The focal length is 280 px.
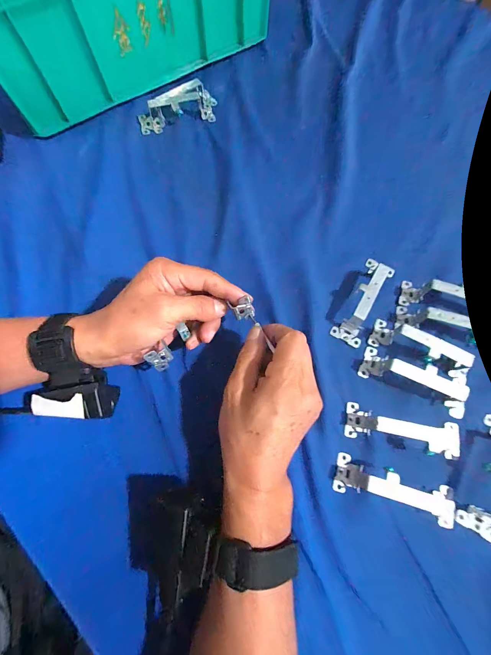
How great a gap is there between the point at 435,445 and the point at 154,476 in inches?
10.05

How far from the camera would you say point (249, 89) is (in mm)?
472

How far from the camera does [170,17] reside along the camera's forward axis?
372mm

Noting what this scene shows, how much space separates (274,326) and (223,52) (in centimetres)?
47.5

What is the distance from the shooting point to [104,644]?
0.220 metres

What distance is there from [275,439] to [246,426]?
0.076ft

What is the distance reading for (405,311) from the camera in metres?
0.308

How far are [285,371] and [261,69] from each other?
21.02 inches

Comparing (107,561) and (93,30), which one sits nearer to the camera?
(107,561)

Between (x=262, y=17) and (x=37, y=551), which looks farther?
(x=262, y=17)

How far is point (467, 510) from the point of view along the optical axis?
24.8cm

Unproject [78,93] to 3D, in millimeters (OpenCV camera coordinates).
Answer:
(-225, -317, 374)

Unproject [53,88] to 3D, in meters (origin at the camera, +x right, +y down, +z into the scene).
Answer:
(-0.248, -0.309, 0.358)

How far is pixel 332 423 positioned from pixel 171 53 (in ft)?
1.798

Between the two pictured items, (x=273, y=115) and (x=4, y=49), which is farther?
(x=273, y=115)

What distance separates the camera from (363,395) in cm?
28.1

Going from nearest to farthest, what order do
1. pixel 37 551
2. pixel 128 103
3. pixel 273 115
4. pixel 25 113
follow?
pixel 37 551
pixel 25 113
pixel 128 103
pixel 273 115

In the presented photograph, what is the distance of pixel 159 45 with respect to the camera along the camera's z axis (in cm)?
39.0

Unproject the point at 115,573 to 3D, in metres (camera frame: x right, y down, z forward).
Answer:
(-0.116, 0.219, 0.246)

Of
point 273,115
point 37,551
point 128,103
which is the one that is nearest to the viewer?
point 37,551

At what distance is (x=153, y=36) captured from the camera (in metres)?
0.378

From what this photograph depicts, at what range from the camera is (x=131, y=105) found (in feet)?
1.350

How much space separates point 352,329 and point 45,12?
0.473m
